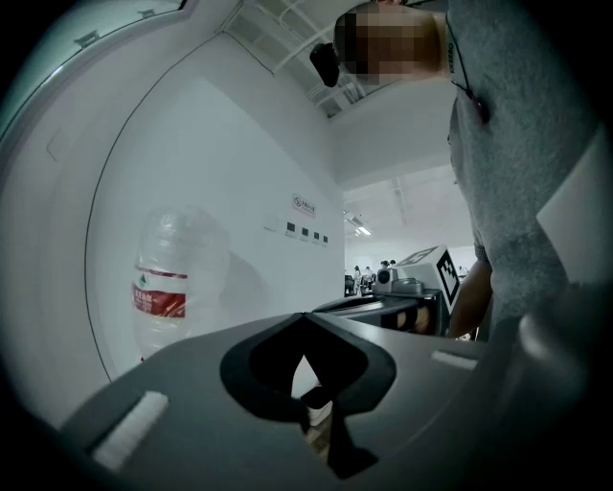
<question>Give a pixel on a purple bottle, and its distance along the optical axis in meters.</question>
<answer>no purple bottle in view</answer>
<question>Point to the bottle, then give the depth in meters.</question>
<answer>[172, 279], 0.244 m</answer>
